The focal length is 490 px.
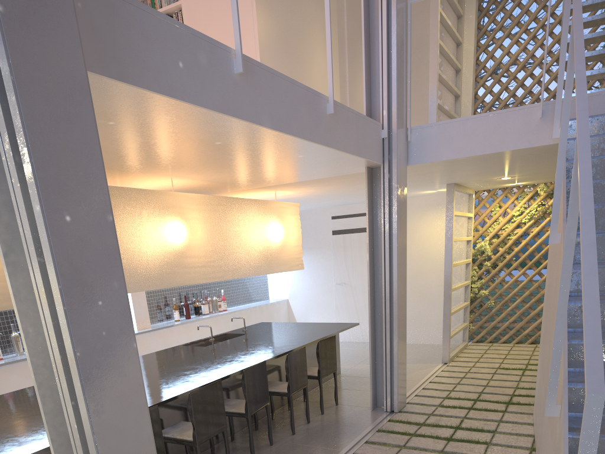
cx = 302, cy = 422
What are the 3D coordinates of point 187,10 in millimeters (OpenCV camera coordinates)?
(-619, -2221, 2620)

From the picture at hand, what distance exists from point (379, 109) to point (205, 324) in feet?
6.91

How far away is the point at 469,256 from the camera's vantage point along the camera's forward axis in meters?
3.96

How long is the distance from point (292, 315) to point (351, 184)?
2127mm

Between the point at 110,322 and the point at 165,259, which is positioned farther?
the point at 165,259

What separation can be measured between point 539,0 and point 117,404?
4308 mm

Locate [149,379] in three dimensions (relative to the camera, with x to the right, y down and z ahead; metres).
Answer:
(-0.69, -0.19, 2.18)

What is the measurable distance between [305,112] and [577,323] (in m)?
1.12

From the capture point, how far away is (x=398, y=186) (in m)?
2.30

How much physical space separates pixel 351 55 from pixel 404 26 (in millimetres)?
1454

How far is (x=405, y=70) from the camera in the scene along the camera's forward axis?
2219mm

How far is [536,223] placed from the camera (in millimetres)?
3854

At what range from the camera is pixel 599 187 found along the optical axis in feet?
5.46

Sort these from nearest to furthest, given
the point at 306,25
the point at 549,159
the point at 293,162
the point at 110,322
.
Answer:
the point at 110,322 < the point at 293,162 < the point at 549,159 < the point at 306,25

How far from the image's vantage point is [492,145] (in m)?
2.19

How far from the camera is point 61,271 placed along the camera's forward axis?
87 centimetres

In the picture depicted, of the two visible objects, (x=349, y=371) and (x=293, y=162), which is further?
(x=349, y=371)

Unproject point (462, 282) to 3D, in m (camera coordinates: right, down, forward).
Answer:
(1.29, -1.13, 3.92)

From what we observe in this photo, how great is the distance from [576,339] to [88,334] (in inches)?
47.3

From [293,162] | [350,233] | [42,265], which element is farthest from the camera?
[350,233]

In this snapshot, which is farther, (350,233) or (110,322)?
(350,233)

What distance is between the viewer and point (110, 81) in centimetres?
101

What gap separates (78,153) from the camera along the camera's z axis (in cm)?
87
